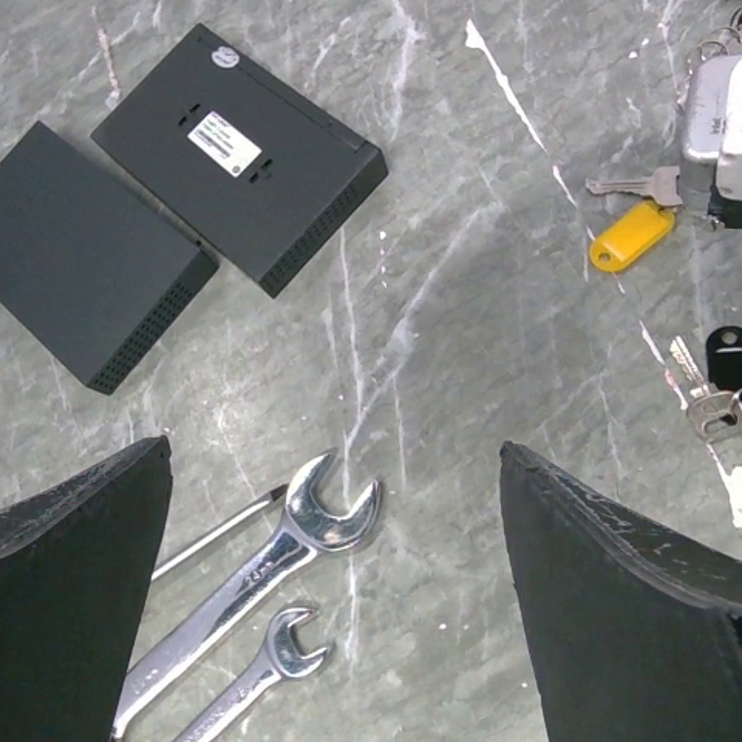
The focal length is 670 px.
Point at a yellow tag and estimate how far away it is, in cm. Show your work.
Position in the image: (642, 228)
Edges: (595, 266), (664, 209)
Span in pixels = √((664 − 595)² + (266 − 209)²) = 89 px
Real span ≈ 4.6 cm
Distance = focal length × real span ÷ span in pixels = 670 × 4.6 ÷ 89 = 34.6 cm
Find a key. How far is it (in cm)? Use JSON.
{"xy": [654, 186], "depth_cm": 34.8}
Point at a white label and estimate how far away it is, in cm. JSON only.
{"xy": [214, 135], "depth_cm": 39.0}
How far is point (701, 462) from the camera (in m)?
0.31
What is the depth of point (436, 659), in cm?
31.6
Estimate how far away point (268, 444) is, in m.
0.36
